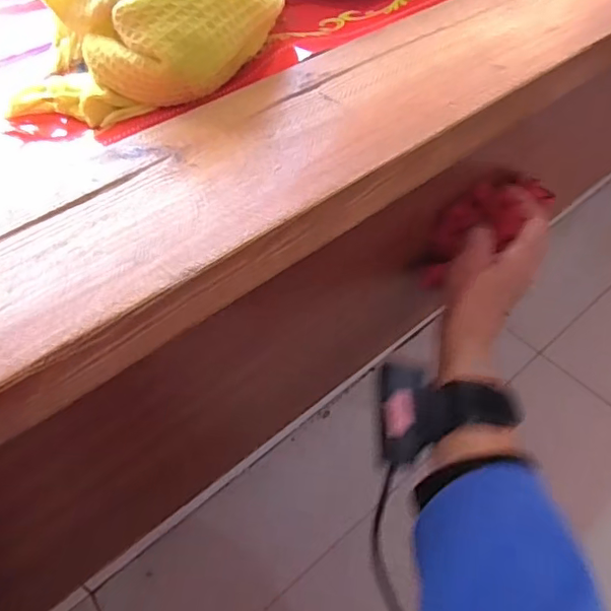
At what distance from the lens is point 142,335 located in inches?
11.46

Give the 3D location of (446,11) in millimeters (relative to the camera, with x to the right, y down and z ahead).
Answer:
(121, -255, 451)

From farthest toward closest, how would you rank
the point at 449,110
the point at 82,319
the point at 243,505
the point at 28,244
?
the point at 243,505
the point at 449,110
the point at 28,244
the point at 82,319

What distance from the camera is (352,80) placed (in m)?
0.40

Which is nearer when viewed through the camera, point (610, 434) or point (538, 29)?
point (538, 29)

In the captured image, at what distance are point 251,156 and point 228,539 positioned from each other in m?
0.67

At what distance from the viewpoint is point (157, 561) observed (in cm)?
87.1

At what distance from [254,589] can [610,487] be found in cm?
54.4

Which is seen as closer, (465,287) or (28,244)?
(28,244)

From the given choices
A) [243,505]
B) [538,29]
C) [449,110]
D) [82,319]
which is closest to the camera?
[82,319]

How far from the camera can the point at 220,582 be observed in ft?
2.75

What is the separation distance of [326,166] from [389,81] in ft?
0.37

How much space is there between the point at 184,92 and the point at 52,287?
19.5 centimetres

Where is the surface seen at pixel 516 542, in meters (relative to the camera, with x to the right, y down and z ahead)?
(0.122, 0.132, 0.343)

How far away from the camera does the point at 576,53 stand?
0.40 metres

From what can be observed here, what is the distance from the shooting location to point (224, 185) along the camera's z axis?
12.99 inches

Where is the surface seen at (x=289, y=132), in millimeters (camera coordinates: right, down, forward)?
(-10, -117, 362)

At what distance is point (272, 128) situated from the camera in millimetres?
364

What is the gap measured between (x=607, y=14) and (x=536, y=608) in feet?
1.42

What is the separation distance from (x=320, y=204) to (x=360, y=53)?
18.2cm

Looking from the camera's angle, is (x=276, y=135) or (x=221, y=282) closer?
(x=221, y=282)

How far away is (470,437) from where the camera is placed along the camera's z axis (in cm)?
38.8

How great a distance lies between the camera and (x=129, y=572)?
86.1 centimetres
